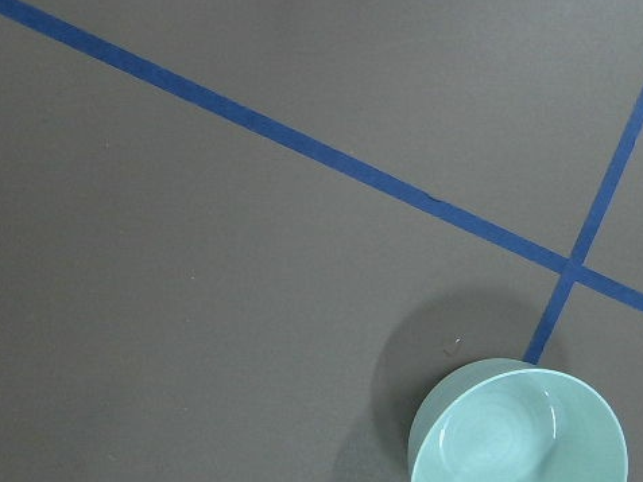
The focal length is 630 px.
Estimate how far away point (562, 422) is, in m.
0.359
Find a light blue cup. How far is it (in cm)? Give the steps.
Position in the image: (511, 422)
Edges: (414, 420), (616, 420)
Span in the image = 616 - 414 = 202 px
Physical span ~ 10.6 cm
Depth = focal length * physical span / span in the image = 630 * 10.6 / 202 = 33.1 cm
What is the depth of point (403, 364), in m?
0.352
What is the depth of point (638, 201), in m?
0.369
